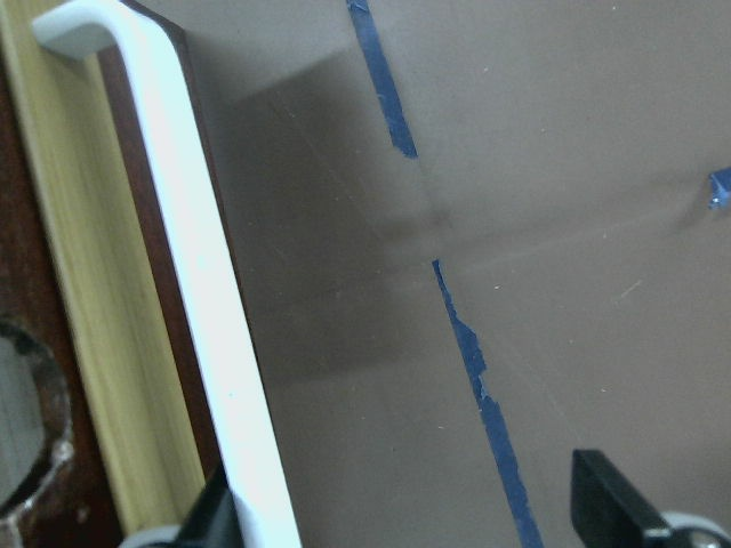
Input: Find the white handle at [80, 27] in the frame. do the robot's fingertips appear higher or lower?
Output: lower
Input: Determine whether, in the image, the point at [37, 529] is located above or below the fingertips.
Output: below
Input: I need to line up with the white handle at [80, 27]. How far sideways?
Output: 0.097 meters left
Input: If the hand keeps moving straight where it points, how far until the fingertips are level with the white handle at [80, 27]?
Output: 0.007 meters
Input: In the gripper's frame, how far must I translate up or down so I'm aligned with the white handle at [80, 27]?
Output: 0.131 meters up
